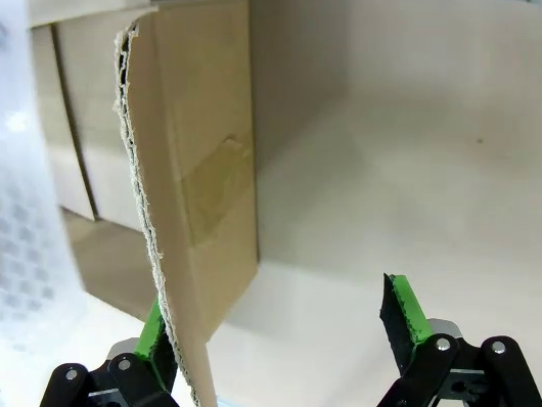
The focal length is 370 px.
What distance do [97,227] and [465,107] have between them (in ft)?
1.332

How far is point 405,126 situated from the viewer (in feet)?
0.792

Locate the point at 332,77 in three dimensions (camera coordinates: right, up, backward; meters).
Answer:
(0.043, 0.087, -0.246)

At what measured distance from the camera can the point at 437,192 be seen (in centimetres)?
25.4

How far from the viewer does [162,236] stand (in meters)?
0.165

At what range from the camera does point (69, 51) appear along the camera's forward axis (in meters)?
0.326

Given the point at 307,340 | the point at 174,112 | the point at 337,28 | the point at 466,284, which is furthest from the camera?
the point at 307,340

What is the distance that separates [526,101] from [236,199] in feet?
0.720

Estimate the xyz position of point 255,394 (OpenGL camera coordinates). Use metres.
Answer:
(-0.024, -0.294, -0.525)

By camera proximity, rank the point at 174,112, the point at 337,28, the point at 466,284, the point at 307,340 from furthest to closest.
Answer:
the point at 307,340 > the point at 466,284 > the point at 337,28 > the point at 174,112

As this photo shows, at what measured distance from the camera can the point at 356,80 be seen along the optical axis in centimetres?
24.0

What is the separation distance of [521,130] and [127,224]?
0.404 meters

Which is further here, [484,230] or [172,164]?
[484,230]

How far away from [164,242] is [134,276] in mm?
208

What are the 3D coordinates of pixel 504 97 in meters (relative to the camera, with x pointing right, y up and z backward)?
(0.150, 0.068, -0.200)

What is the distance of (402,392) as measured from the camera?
80mm

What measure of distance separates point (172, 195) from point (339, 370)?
330 millimetres

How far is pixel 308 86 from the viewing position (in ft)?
0.843

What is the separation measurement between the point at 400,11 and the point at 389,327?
0.614 feet

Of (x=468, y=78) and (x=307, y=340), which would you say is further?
(x=307, y=340)

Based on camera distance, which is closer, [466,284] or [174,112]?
[174,112]

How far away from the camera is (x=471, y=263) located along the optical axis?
267mm

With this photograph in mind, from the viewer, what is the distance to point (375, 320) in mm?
340
